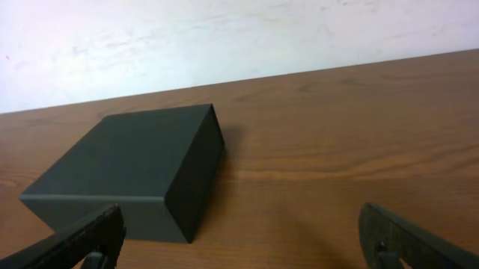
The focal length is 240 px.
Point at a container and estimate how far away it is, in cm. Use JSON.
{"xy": [135, 164], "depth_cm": 28.8}
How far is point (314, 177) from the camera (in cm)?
31.7
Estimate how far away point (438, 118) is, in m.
0.355
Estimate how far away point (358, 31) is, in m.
0.519
